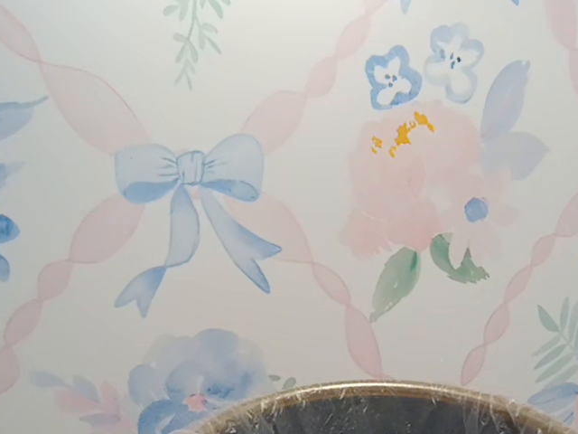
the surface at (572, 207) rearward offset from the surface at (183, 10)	0.111 metres
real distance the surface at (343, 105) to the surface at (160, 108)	0.181 metres
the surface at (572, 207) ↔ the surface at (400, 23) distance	0.293 metres
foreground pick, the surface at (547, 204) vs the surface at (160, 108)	the surface at (160, 108)
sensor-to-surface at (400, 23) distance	0.659 metres
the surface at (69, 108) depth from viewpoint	0.598 metres
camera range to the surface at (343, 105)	0.653 metres
